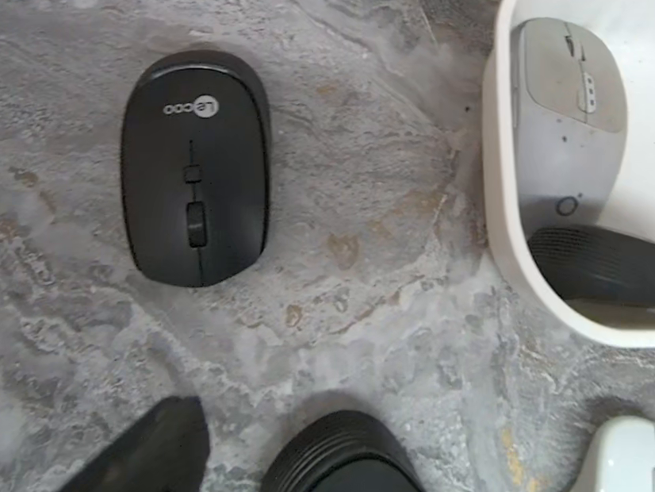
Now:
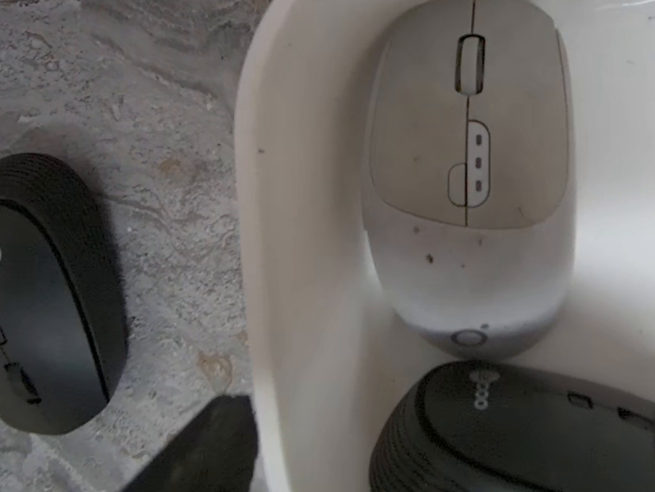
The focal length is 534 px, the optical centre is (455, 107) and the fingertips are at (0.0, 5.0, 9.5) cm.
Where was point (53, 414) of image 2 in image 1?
[209, 261]
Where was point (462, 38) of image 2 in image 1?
[565, 36]
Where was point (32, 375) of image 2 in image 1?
[209, 218]
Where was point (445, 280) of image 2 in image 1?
[569, 155]
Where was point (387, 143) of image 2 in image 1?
[539, 72]
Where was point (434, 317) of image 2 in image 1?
[554, 184]
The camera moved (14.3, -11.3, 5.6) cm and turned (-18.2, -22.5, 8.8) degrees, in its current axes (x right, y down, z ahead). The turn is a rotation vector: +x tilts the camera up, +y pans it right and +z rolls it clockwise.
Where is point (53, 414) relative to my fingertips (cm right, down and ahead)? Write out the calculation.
Match in image 1: (209, 261)
Lens distortion: small
With the camera's turn undone = (209, 261) rotated by (18.2, 22.5, -8.8) degrees = (450, 97)
Shift in x = 450 - 53 = 397 px
Pixels from centre = 450 - 455 = -5 px
Depth = (focal length * move right - pixels from centre * move ahead) / shift = (534 * 14.3 - (-5) * 5.6) / 397 = (7636.2 - (-28)) / 397 = 7664.2 / 397 = 19.3 cm
Right of the camera ≈ -14.5 cm
Down from the camera ≈ 10.4 cm
From the fingertips = (right, down, depth) - fingertips = (-14.5, 10.4, 19.3) - (0.0, 5.0, 9.5) = (-14.5, 5.4, 9.8) cm
Would closing now pinch that exact spot? no
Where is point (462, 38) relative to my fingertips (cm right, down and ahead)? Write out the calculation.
Match in image 1: (565, 36)
Lens distortion: small
With the camera's turn undone = (565, 36) rotated by (18.2, 22.5, -8.8) degrees = (816, -228)
Shift in x = 816 - 462 = 354 px
Pixels from centre = 816 - 455 = 361 px
Depth = (focal length * move right - pixels from centre * move ahead) / shift = (534 * 14.3 - 361 * 5.6) / 354 = (7636.2 - 2021.6) / 354 = 5614.6 / 354 = 15.9 cm
Right of the camera ≈ 0.2 cm
Down from the camera ≈ -1.9 cm
From the fingertips = (right, down, depth) - fingertips = (0.2, -1.9, 15.9) - (0.0, 5.0, 9.5) = (0.2, -6.9, 6.4) cm
Would closing now pinch that exact spot? no
